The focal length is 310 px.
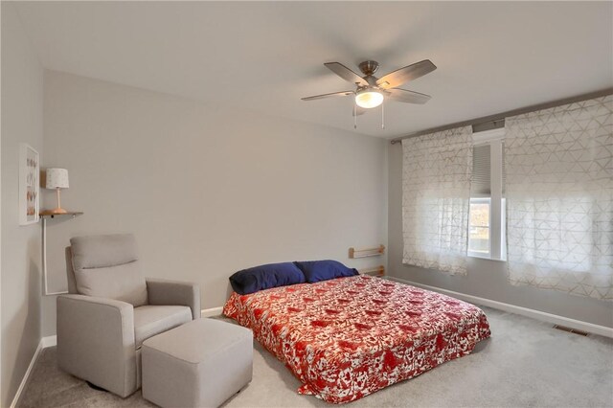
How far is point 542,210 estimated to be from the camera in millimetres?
3436

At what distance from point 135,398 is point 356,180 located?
12.7 ft

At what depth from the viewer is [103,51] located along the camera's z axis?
243 cm

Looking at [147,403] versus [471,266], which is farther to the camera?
[471,266]

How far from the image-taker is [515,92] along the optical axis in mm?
3162

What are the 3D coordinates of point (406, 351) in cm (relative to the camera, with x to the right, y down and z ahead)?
(73, 107, 225)

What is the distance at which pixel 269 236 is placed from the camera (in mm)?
4055

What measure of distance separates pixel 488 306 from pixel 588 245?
1.35 metres

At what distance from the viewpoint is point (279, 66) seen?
265cm

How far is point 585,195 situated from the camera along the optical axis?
3156 millimetres

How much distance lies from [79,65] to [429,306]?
12.4ft

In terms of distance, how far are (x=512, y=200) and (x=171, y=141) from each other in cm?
396

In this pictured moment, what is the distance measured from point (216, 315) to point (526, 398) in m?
2.91

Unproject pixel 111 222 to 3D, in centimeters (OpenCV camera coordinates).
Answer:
(-190, 18, 303)

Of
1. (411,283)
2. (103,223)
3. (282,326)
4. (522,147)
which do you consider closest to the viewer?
(282,326)

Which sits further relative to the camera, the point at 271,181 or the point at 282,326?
the point at 271,181

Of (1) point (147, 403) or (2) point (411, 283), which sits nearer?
(1) point (147, 403)

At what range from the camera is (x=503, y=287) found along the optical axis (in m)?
3.89

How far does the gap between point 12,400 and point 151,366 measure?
827 mm

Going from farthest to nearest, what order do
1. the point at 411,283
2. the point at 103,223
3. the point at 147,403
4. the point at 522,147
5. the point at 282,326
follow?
the point at 411,283 > the point at 522,147 > the point at 103,223 > the point at 282,326 > the point at 147,403

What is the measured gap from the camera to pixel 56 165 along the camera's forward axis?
2.81 meters

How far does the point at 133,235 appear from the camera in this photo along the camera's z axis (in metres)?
2.98

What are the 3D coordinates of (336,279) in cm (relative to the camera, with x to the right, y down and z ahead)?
(39, 98, 406)
